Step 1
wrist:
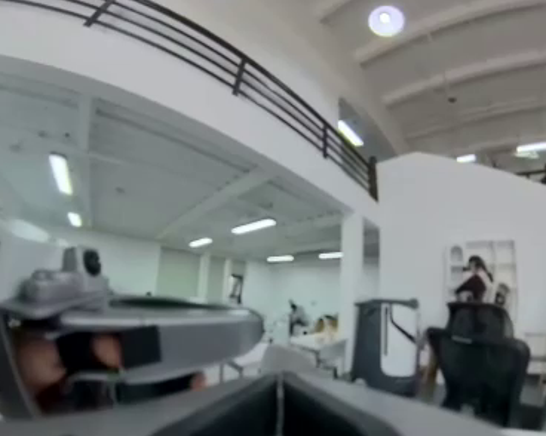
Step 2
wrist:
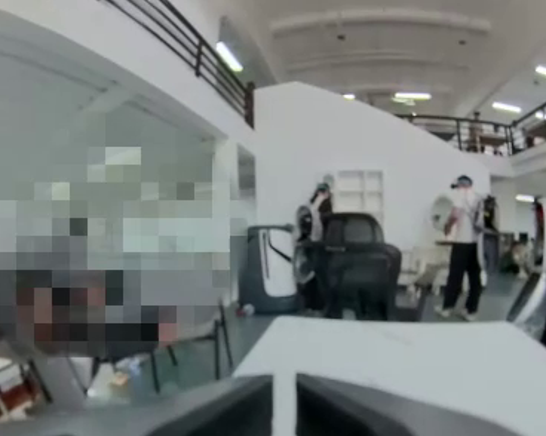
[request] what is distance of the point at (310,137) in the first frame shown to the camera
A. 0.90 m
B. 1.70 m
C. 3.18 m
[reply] C
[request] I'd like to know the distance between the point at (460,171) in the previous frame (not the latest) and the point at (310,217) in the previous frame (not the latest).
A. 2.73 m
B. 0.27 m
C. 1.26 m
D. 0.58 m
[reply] A
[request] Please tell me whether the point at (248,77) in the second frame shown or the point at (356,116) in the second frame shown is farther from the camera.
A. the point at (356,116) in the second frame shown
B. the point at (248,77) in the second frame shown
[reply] B
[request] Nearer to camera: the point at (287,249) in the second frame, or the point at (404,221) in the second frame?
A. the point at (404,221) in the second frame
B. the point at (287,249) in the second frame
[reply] B
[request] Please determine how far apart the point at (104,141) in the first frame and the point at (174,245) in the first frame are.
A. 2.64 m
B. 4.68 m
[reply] B
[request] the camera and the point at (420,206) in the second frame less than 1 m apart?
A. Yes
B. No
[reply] B
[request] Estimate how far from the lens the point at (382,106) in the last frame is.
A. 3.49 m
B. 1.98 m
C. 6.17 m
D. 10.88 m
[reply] C
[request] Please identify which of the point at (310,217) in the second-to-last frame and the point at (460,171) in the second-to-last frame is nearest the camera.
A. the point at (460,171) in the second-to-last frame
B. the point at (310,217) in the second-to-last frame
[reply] A
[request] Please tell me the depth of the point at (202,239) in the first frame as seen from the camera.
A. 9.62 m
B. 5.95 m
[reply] B
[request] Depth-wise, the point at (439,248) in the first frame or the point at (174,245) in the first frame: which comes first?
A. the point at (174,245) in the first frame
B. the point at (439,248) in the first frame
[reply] B
